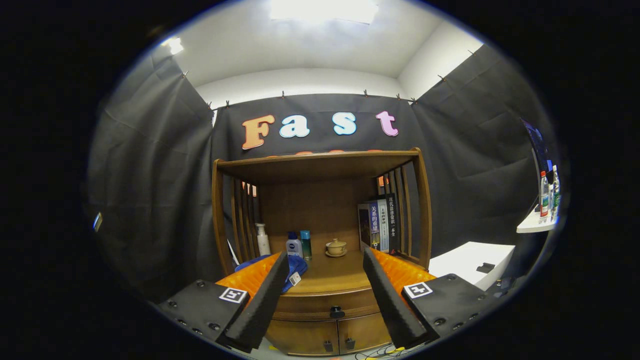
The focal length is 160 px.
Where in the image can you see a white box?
[470, 262]

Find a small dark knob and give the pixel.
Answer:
(336, 313)

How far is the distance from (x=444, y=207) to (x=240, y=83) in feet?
10.08

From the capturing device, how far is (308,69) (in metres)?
1.95

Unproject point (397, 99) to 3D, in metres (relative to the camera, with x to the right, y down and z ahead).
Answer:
(0.869, -1.175, 1.522)

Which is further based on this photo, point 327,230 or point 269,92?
point 269,92

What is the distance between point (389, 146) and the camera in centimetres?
136.6

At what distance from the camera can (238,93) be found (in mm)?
1652

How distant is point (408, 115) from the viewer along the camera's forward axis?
4.880 feet

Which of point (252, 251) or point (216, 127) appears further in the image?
point (216, 127)

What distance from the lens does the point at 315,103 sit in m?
1.37

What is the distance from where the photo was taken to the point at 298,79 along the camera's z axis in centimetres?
186.1

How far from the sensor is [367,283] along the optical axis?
14.60 inches

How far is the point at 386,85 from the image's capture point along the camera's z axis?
2.13m

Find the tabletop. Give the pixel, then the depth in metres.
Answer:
[330,277], 0.442 metres

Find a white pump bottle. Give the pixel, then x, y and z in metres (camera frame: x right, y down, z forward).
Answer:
(262, 239), at (-0.256, 0.249, 0.613)

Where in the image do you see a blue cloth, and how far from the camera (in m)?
[295,267], 0.422 m

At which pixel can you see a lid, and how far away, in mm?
(335, 242), 658 mm

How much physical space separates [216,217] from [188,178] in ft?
3.01

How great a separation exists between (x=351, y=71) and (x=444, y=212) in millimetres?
2749

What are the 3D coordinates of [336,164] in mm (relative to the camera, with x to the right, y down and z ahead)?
(38, -78, 487)

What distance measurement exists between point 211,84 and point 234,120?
163.1 centimetres

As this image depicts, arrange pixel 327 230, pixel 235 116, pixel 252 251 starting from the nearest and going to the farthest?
pixel 252 251 < pixel 327 230 < pixel 235 116
